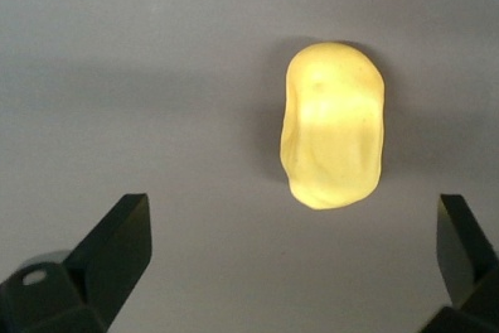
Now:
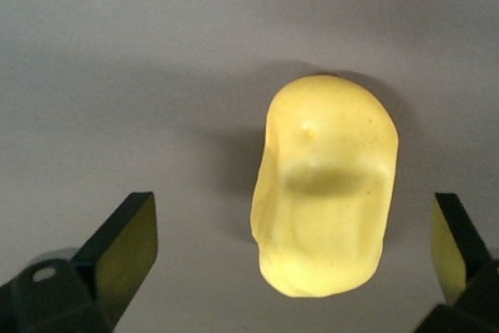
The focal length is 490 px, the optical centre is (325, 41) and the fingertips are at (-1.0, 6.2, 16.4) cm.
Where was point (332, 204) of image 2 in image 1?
[339, 131]
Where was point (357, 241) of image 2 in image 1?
[360, 158]
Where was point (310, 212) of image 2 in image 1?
[323, 138]
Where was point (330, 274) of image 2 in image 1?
[344, 185]
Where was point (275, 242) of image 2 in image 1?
[300, 164]
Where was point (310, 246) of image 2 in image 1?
[326, 164]
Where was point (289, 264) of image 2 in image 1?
[312, 180]
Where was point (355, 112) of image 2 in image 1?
[350, 64]
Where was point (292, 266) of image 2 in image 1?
[315, 181]
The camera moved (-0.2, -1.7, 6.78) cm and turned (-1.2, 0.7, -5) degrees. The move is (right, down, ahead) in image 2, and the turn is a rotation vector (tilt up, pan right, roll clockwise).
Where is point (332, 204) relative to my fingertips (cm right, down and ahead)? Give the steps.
Same point in image 1: (339, 131)
Lens distortion: small
With the camera's turn undone = (339, 131) rotated by (1.2, -0.7, 5) degrees = (326, 121)
Disparity in y = 121 - 204 = -83 px
Pixels from centre = 121 - 41 = 80 px
Depth = (focal length * move down - pixels from centre * move ahead) / disparity = (490 * (-1.7) - 80 * 6.78) / (-83) = (-833 - 542.4) / (-83) = -1375.4 / (-83) = 16.6 cm
Right of the camera = (x - centre x) * depth / focal length = (332 - 325) * 16.6 / 490 = 0.2 cm
Down from the camera = (y - centre y) * depth / focal length = (204 - 41) * 16.6 / 490 = 5.5 cm
From the fingertips = (right, down, depth) - fingertips = (0.2, 5.5, 16.6) - (-1.0, 6.2, 16.4) = (1.2, -0.7, 0.2) cm
If I closed now, would that point be between the fingertips? yes
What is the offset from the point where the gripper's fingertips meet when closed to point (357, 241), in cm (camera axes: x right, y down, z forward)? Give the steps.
Same point in image 1: (360, 158)
Lens distortion: small
With the camera's turn undone = (360, 158) rotated by (1.2, -0.7, 5) degrees = (344, 149)
Disparity in y = 149 - 241 = -92 px
Pixels from centre = 149 - 41 = 108 px
Depth = (focal length * move down - pixels from centre * move ahead) / disparity = (490 * (-1.7) - 108 * 6.78) / (-92) = (-833 - 732.24) / (-92) = -1565.24 / (-92) = 17.0 cm
Right of the camera = (x - centre x) * depth / focal length = (357 - 325) * 17.0 / 490 = 1.1 cm
Down from the camera = (y - centre y) * depth / focal length = (241 - 41) * 17.0 / 490 = 6.9 cm
From the fingertips = (right, down, depth) - fingertips = (1.1, 6.9, 17.0) - (-1.0, 6.2, 16.4) = (2.1, 0.7, 0.6) cm
If I closed now, would that point be between the fingertips? maybe
